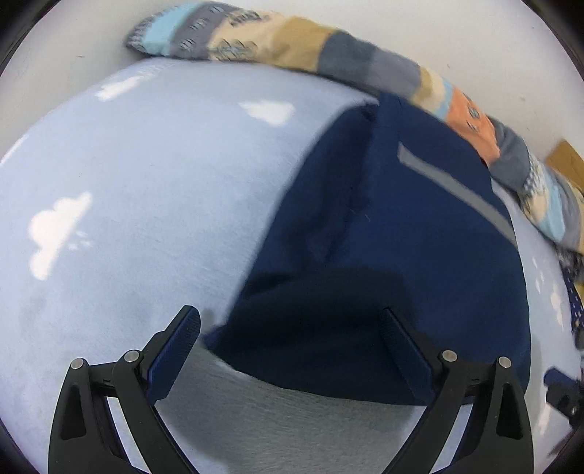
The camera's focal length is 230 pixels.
pixel (111, 174) range from camera (cm): 16.0
deeper object, pixel (118, 322) vs pixel (408, 96): pixel (408, 96)
3D dist pixel (128, 157) to pixel (408, 96) (cm): 51.4
depth reading for pixel (303, 199) (cm): 14.7
distance from camera to pixel (128, 157) (cm): 17.6
pixel (440, 106) to pixel (205, 307) dist (cm): 55.6
camera range to pixel (205, 307) (cm): 12.1
